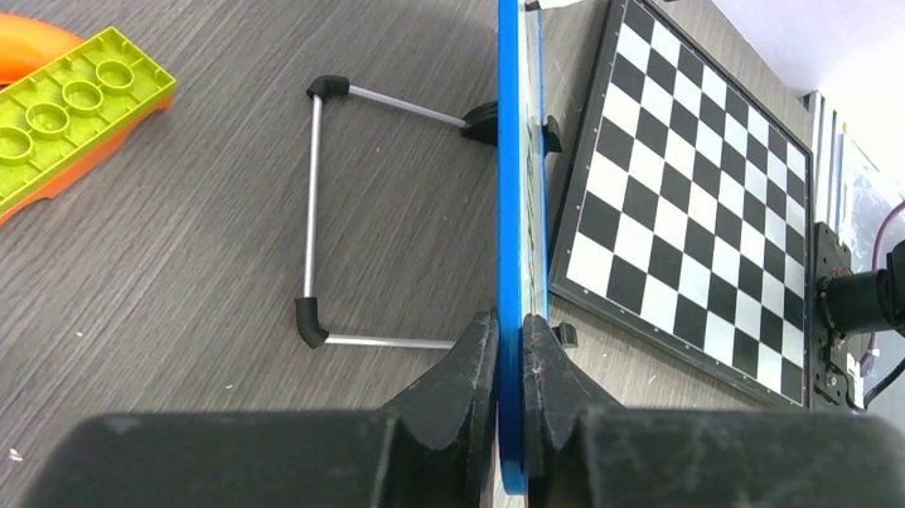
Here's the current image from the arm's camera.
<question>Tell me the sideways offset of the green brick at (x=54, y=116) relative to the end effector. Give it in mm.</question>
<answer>left: 183 millimeters</answer>
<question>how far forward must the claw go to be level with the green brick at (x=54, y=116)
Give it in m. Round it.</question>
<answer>approx. 0.10 meters</answer>
